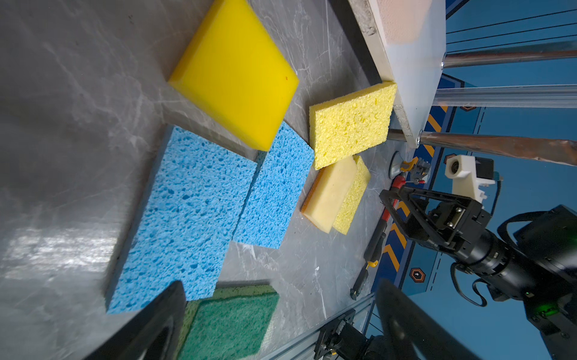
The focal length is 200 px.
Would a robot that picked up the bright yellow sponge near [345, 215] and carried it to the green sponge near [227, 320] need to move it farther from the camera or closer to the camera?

Closer.

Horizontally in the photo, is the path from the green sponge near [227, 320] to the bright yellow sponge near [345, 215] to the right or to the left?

Right.

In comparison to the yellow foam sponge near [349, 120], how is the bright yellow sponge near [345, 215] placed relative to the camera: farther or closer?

Farther.

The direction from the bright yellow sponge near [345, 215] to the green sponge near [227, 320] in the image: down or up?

Down.

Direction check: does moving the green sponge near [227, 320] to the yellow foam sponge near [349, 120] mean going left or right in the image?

Right.

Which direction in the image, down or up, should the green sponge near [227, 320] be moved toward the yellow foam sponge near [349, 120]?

Up.

